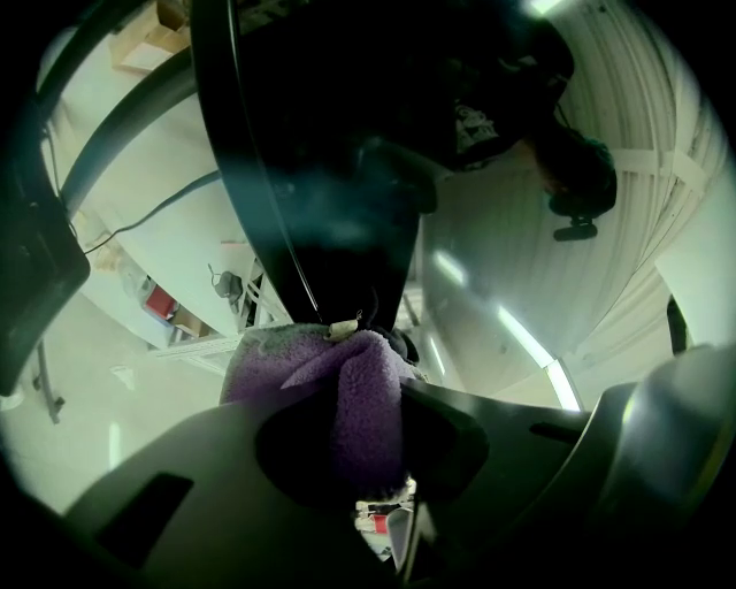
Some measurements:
1. Could you check if pixel (219, 283) is closer to the camera than 1000 mm? Return JSON.
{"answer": true}
2. Let me know the depth of pixel (221, 291). I need it in millimetres. Return JSON.
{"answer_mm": 484}
